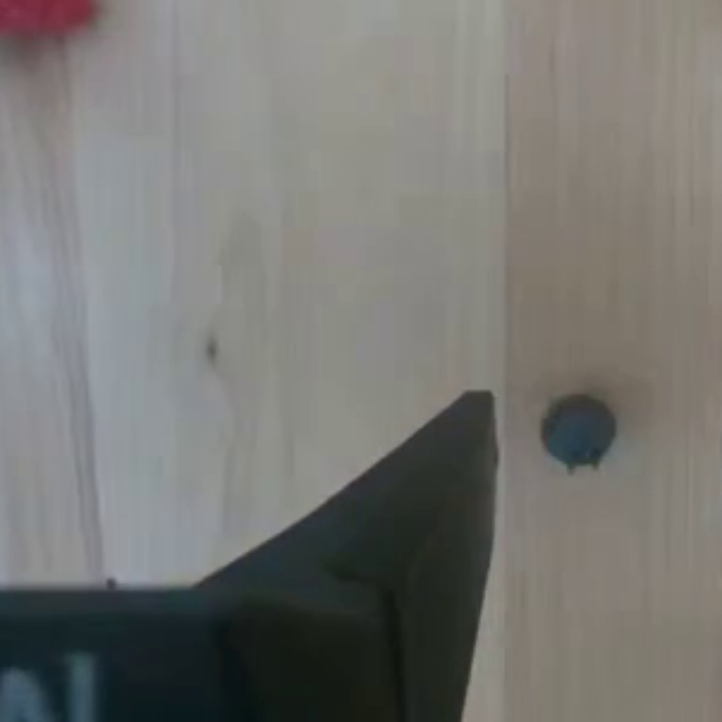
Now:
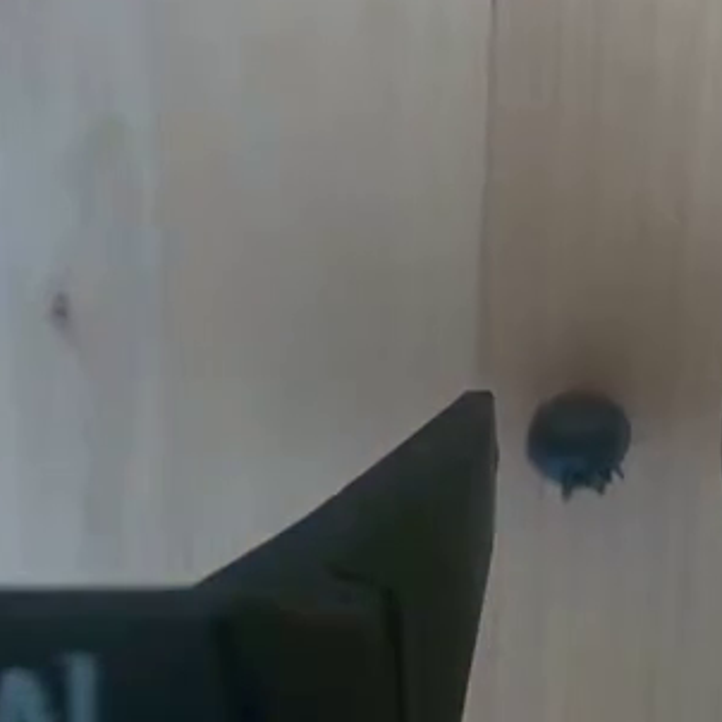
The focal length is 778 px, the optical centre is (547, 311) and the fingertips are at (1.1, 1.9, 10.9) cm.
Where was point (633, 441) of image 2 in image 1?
[619, 430]
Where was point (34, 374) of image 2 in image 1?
[192, 400]
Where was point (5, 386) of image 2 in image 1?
[171, 409]
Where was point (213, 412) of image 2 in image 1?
[316, 424]
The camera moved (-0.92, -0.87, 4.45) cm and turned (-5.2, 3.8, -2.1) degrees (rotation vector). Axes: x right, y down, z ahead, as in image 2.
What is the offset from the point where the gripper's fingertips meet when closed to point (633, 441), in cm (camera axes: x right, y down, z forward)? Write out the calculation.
Match in image 1: (619, 430)
Lens distortion: small
Corrected for the turn = (619, 430) rotated by (5.2, -3.8, 2.1) degrees = (564, 360)
Shift in y = 360 - 441 = -81 px
Pixels from centre = 360 - 311 = 49 px
Depth = (focal length * move down - pixels from centre * move ahead) / shift = (778 * (-0.87) - 49 * 4.45) / (-81) = (-676.86 - 218.05) / (-81) = -894.91 / (-81) = 11.0 cm
Right of the camera = (x - centre x) * depth / focal length = (633 - 547) * 11.0 / 778 = 1.2 cm
Down from the camera = (y - centre y) * depth / focal length = (441 - 311) * 11.0 / 778 = 1.8 cm
From the fingertips = (right, down, depth) - fingertips = (1.2, 1.8, 11.0) - (1.1, 1.9, 10.9) = (0.1, -0.1, 0.1) cm
Would closing now pinch that exact spot? yes
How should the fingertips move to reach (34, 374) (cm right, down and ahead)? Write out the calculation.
Match in image 1: (192, 400)
Lens distortion: small
Corrected for the turn = (192, 400) rotated by (5.2, -3.8, 2.1) degrees = (128, 316)
Shift in x = 128 - 34 = 94 px
Pixels from centre = 128 - 547 = -419 px
Depth = (focal length * move right - pixels from centre * move ahead) / shift = (778 * (-0.92) - (-419) * 4.45) / 94 = (-715.76 - (-1864.55)) / 94 = 1148.79 / 94 = 12.2 cm
Right of the camera = (x - centre x) * depth / focal length = (34 - 547) * 12.2 / 778 = -8.0 cm
Down from the camera = (y - centre y) * depth / focal length = (374 - 311) * 12.2 / 778 = 1.0 cm
From the fingertips = (right, down, depth) - fingertips = (-8.0, 1.0, 12.2) - (1.1, 1.9, 10.9) = (-9.1, -0.9, 1.3) cm
Would closing now pinch that exact spot? no
